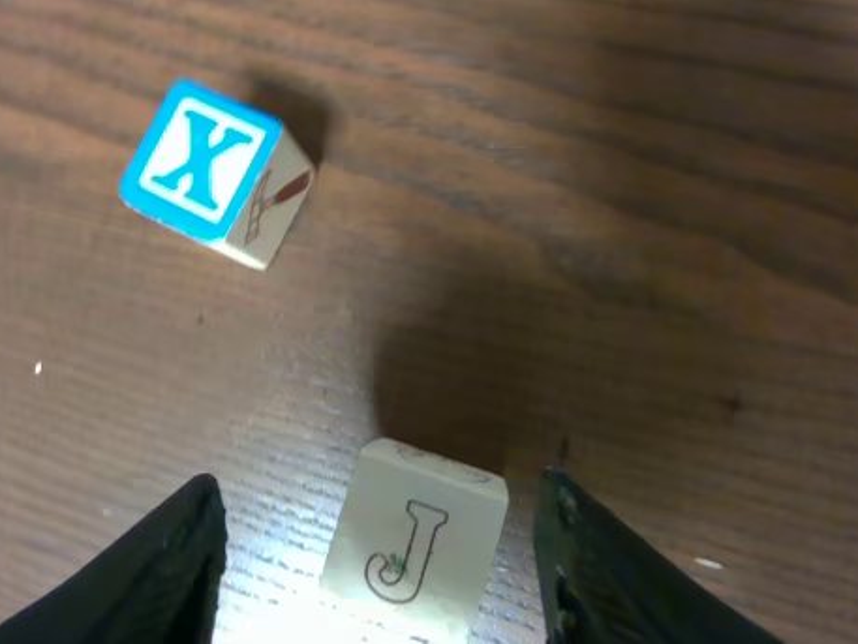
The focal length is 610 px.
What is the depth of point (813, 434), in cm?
13.3
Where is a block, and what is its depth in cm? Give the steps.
Pixel: (220, 173)
Edge pixels: (147, 135), (297, 210)
Apparent size = √((297 − 147)² + (210 − 135)²) = 168 px
Actual size ≈ 3.9 cm
Distance from the camera = focal length × actual size ÷ apparent size = 610 × 3.9 ÷ 168 = 14.2 cm
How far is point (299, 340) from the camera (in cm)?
15.7
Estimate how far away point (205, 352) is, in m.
0.161
